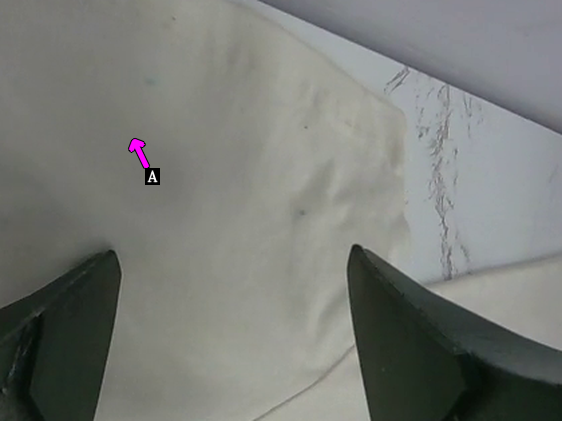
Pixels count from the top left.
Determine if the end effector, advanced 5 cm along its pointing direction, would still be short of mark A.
No.
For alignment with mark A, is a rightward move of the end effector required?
No.
